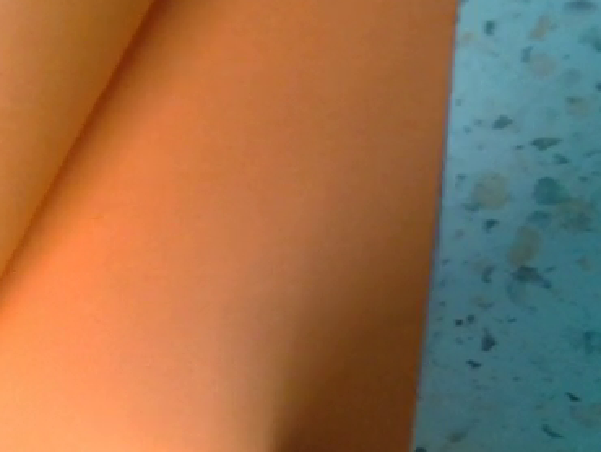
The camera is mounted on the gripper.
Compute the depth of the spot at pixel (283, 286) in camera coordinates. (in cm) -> ~8.0 cm
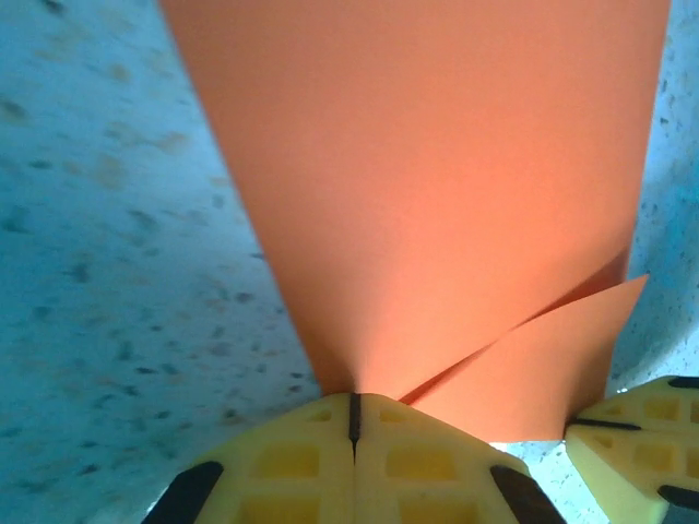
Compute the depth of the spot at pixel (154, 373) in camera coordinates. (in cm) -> ~6.8 cm
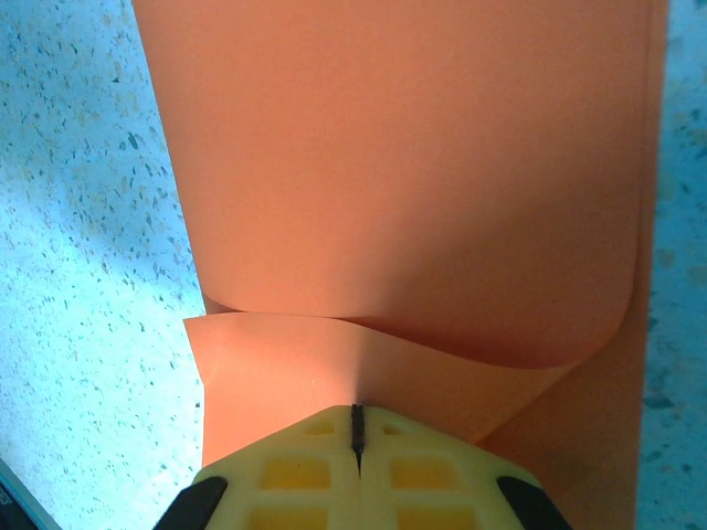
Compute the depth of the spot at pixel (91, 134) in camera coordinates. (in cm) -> ~12.9 cm
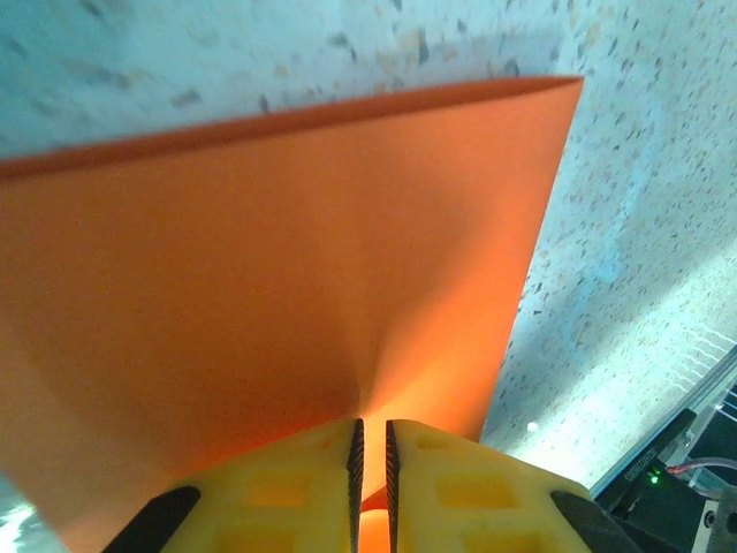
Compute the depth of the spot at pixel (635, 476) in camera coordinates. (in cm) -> ~37.7 cm
